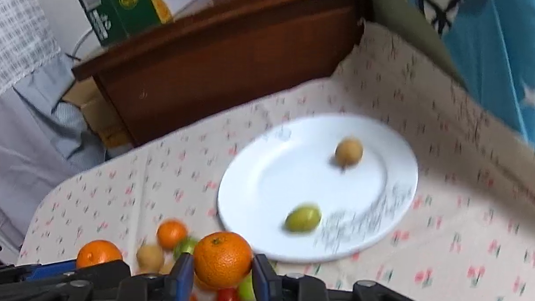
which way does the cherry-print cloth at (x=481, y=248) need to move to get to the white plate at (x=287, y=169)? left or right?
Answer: left
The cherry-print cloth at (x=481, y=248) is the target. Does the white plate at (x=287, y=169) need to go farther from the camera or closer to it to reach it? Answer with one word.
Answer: closer
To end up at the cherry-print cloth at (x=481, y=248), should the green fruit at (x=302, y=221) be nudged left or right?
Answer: right
